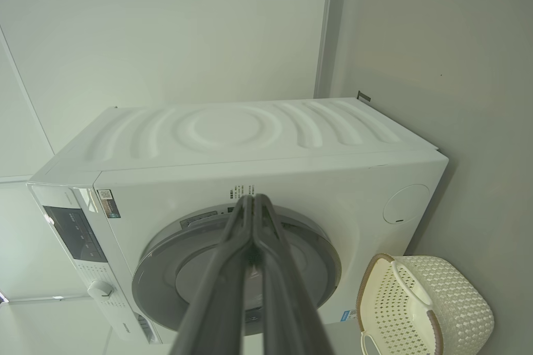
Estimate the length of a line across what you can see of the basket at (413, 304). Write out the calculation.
Actual size: about 29.9 cm
Edges: (357, 304), (487, 304)
Apparent size = 487 - 357 = 130 px
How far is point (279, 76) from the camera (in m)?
1.005
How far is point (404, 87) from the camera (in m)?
0.660
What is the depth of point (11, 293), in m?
1.345
